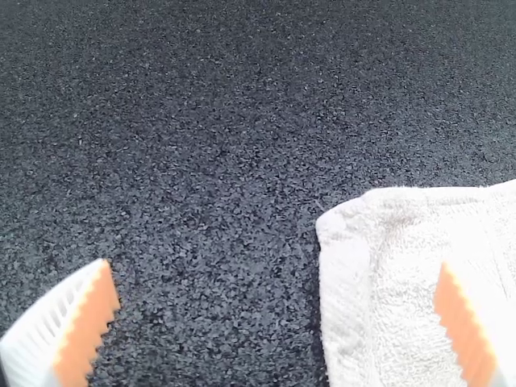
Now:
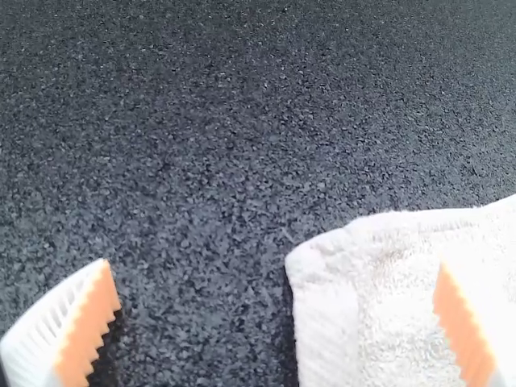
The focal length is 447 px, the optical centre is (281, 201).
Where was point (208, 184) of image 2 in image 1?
[257, 166]
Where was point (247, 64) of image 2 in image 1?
[291, 70]
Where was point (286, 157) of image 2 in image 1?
[321, 146]
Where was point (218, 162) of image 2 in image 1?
[265, 149]
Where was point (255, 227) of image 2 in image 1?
[294, 199]
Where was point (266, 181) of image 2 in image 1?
[304, 164]
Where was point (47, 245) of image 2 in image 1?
[125, 212]
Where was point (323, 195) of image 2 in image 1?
[350, 175]
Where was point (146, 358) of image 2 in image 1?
[202, 296]
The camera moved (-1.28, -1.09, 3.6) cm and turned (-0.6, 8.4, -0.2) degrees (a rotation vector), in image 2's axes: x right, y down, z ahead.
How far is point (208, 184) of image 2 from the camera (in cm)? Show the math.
In image 1: (257, 166)
Lens distortion: small
Without the rotation = (257, 166) rotated by (0.6, -8.4, 0.2) degrees = (190, 160)
Disparity in y = 160 − 184 = -24 px
Pixels from centre = 160 − 201 = -41 px
Depth = (focal length × move down − pixels from centre × move ahead) / disparity = (447 × (-1.09) − (-41) × 3.6) / (-24) = (-487.23 − (-147.6)) / (-24) = -339.63 / (-24) = 14.2 cm
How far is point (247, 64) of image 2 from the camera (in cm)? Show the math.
In image 1: (291, 70)
Lens distortion: too large to triangulate
Estimated depth ≈ 18.2 cm
